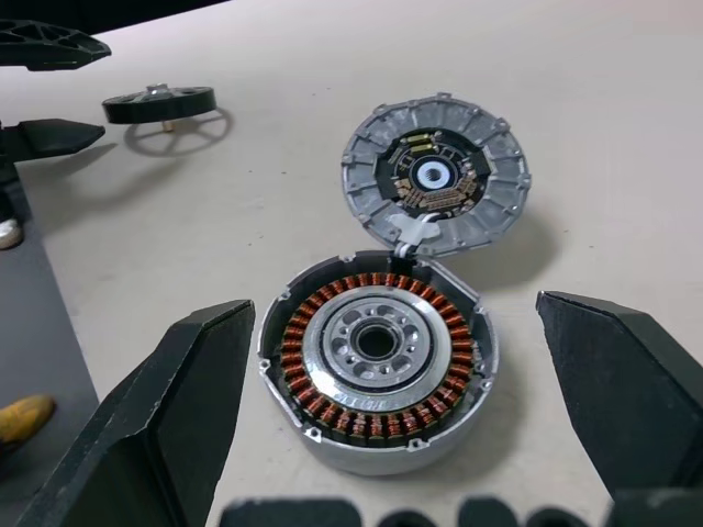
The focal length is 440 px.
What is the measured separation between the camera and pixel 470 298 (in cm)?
18.2

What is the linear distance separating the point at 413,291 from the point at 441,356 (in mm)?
34

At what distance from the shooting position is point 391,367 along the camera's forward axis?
6.51 inches

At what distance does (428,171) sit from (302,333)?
0.102 meters

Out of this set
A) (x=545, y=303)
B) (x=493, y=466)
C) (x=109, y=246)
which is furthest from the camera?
(x=109, y=246)

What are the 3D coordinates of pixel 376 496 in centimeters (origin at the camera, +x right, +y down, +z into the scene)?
(1.1, 8.5, 15.7)

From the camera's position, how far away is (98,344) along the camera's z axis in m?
0.208

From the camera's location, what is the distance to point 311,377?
0.165 m

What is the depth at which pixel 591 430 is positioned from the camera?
80 millimetres

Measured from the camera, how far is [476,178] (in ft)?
0.703

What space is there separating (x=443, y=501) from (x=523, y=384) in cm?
6.0

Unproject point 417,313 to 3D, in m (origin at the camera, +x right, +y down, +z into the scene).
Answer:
(0.030, 0.021, 0.181)

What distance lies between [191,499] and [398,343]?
0.379ft

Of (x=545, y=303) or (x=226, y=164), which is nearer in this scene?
(x=545, y=303)

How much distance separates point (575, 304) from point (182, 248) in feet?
0.707

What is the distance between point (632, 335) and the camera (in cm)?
7.2

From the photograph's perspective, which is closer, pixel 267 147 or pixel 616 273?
pixel 616 273

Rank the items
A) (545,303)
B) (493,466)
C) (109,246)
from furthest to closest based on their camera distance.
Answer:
(109,246) → (493,466) → (545,303)

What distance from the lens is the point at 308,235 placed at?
0.818 ft

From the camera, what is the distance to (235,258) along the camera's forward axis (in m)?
0.241

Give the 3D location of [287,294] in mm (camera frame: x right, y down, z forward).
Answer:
(-26, 14, 189)

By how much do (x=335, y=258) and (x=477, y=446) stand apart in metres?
0.097

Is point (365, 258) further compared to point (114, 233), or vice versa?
point (114, 233)
